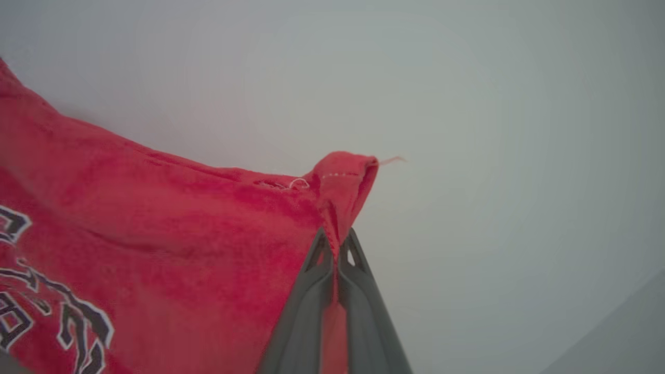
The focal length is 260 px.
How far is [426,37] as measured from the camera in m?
0.255

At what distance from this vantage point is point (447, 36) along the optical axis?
255 mm

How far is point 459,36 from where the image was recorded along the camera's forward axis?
0.255m

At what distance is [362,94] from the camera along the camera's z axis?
0.261 m
